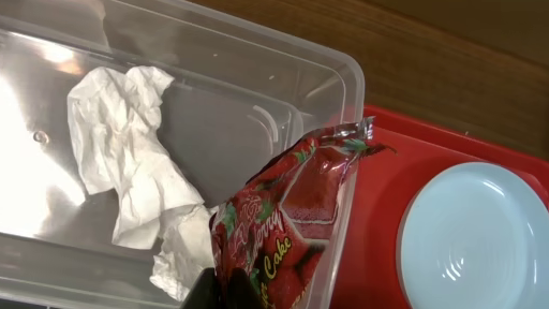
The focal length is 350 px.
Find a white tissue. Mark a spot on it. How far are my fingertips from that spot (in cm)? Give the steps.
Where the fingertips would meet: pixel (223, 285), depth: about 9.5 cm
White tissue: pixel (127, 165), depth: about 25.4 cm
Forward = object depth - fingertip depth = 25.4 - 9.5 = 15.9 cm
Right of the fingertips: about -7.2 cm
Down from the fingertips: about -3.1 cm
Distance = sqrt(forward^2 + right^2 + down^2) = sqrt(15.9^2 + (-7.2)^2 + (-3.1)^2) = 17.7 cm
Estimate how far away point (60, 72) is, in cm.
29.0
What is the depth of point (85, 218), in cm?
28.2
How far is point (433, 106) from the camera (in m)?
0.366
